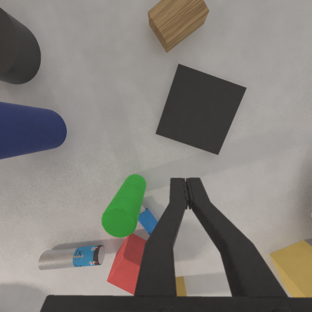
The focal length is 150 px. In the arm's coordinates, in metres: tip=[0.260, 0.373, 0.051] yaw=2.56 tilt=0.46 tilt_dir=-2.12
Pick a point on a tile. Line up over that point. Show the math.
Tile: pixel (199, 109)
Where the gripper would land: (178, 167)
Offset right in the image ≈ 0.017 m
Offset up in the image ≈ 0.056 m
Image right, in the arm's axes = (cos(yaw), sin(yaw)) = (cos(2.56), sin(2.56)) = (-0.836, 0.549)
Image up, in the arm's axes = (-sin(yaw), cos(yaw)) = (-0.549, -0.836)
Move = offset right × image right + offset up × image up = 0.017 × (-0.836, 0.549) + 0.056 × (-0.549, -0.836) = (-0.045, -0.037) m
New position = tip + move = (0.260, 0.373) + (-0.045, -0.037) = (0.215, 0.336) m
Distance to move = √((-0.045)² + (-0.037)²) = 0.058 m
Lined up to begin with (within 0.02 m)? 0.058 ≥ 0.02, so no
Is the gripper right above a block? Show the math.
Block: pixel (176, 20)
Where the gripper would land: (178, 167)
Offset right in the image ≈ -0.006 m
Offset up in the image ≈ 0.120 m
Image right, in the arm's axes = (cos(yaw), sin(yaw)) = (cos(2.56), sin(2.56)) = (-0.836, 0.549)
Image up, in the arm's axes = (-sin(yaw), cos(yaw)) = (-0.549, -0.836)
Move = offset right × image right + offset up × image up = -0.006 × (-0.836, 0.549) + 0.120 × (-0.549, -0.836) = (-0.061, -0.104) m
New position = tip + move = (0.260, 0.373) + (-0.061, -0.104) = (0.199, 0.269) m
Distance to move = √((-0.061)² + (-0.104)²) = 0.121 m
Lined up (within 0.02 m)? 0.121 ≥ 0.02, so no
